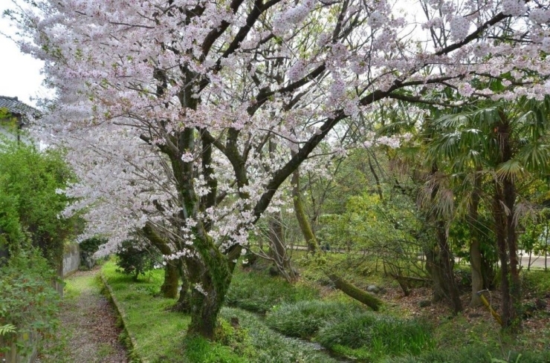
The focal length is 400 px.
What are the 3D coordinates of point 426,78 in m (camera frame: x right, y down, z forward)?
(1.54, -1.05, 4.05)

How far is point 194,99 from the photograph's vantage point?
5078 mm

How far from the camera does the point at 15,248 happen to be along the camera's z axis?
547 centimetres

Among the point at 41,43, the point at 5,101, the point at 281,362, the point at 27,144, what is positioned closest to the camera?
the point at 41,43

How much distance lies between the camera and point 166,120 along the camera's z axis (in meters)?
4.86

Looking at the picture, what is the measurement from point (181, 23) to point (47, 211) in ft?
17.9

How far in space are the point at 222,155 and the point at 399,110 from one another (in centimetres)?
381

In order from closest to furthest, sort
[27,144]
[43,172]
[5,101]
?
1. [43,172]
2. [27,144]
3. [5,101]

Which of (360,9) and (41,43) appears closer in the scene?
(360,9)

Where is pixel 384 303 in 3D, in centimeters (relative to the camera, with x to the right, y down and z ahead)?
(255, 285, 923)

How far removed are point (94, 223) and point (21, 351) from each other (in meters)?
5.14

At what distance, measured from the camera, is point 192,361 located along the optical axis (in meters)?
5.19

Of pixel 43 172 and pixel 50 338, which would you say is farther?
pixel 43 172

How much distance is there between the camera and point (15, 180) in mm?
7137

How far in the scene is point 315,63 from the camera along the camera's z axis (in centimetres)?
385

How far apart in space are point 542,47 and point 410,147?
14.6ft

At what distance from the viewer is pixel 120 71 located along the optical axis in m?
4.07

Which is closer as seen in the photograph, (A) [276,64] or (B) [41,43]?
(B) [41,43]

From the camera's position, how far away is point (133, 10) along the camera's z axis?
3.98 metres

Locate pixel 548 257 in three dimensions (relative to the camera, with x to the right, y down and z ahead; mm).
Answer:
(8225, 2277, 11945)

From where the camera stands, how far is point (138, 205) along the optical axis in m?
6.84

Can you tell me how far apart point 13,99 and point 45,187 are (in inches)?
512

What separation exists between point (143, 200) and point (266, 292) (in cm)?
595
